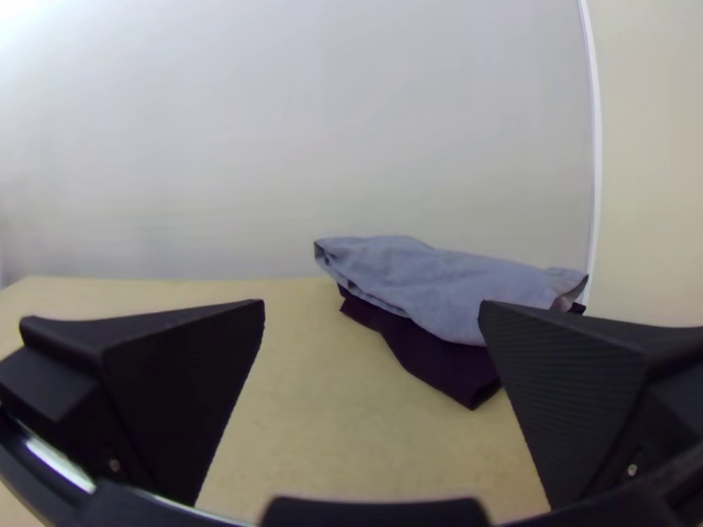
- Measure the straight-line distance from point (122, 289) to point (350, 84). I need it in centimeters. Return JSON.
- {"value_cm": 59.3}
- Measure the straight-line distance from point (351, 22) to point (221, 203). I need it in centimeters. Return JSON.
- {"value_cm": 43.7}
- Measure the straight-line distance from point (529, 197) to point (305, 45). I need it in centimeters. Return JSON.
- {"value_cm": 54.8}
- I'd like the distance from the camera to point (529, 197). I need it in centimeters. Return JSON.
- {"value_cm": 61.8}
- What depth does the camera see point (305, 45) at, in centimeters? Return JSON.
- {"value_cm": 53.2}
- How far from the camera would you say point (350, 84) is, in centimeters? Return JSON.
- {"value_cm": 55.7}
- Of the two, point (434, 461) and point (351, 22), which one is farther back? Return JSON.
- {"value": "point (351, 22)"}
